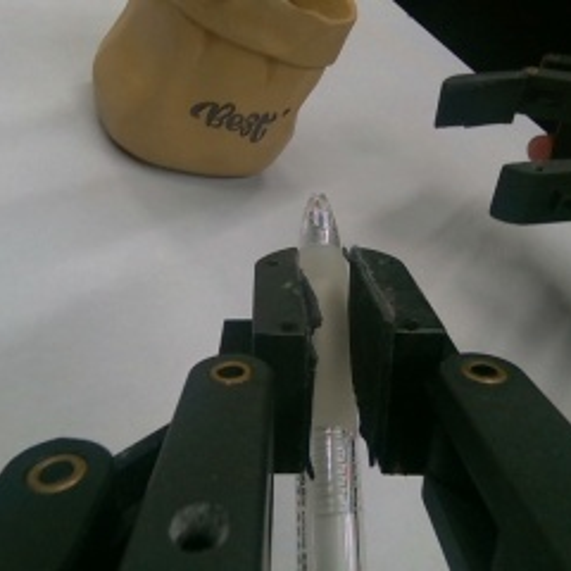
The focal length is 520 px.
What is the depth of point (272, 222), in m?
0.217
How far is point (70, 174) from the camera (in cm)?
18.0
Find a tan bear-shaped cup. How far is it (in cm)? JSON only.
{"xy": [210, 65], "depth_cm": 17.2}
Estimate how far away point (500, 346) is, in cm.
23.9
